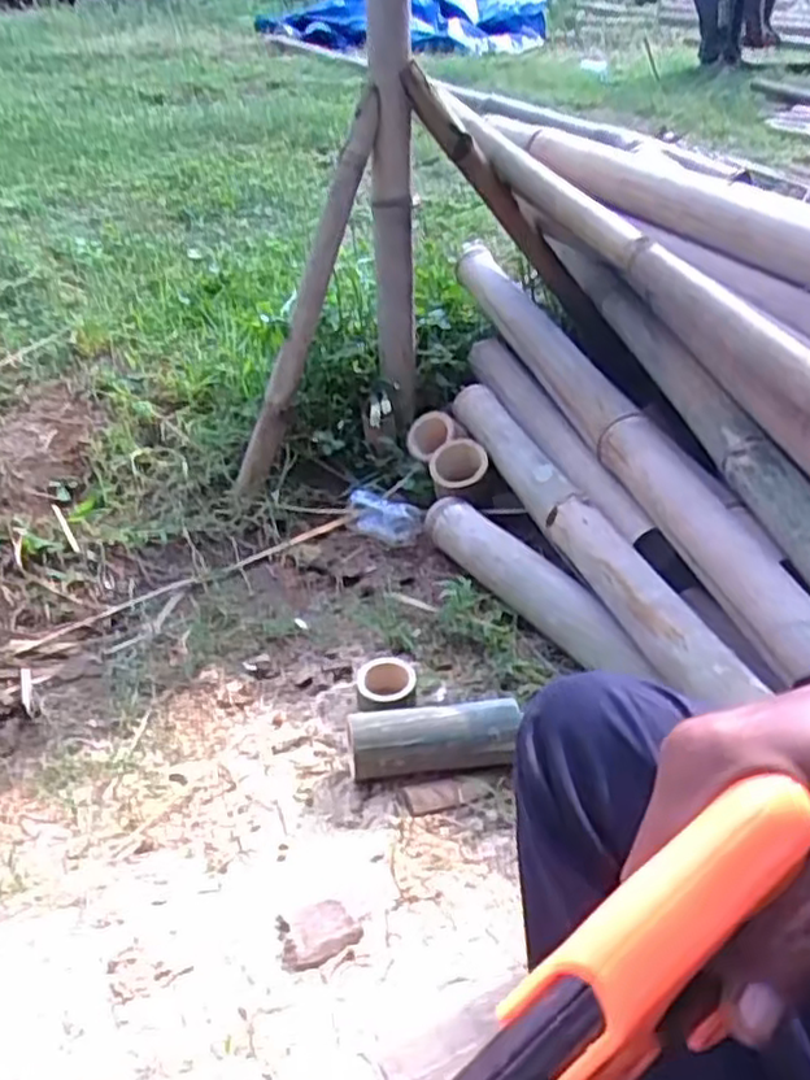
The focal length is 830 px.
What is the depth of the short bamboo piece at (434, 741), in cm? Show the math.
Edges: (348, 748), (517, 732)
Real size ≈ 16.5 cm
Size in pixels = √((517 - 348)² + (748 - 732)²) = 170 px
Distance = focal length × real size / size in pixels = 830 × 16.5 / 170 = 80.6 cm
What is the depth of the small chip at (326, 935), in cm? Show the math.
Edges: (282, 963), (361, 926)
Real size ≈ 6.9 cm
Size in pixels = √((361 - 282)² + (963 - 926)²) = 87 px
Distance = focal length × real size / size in pixels = 830 × 6.9 / 87 = 65.8 cm
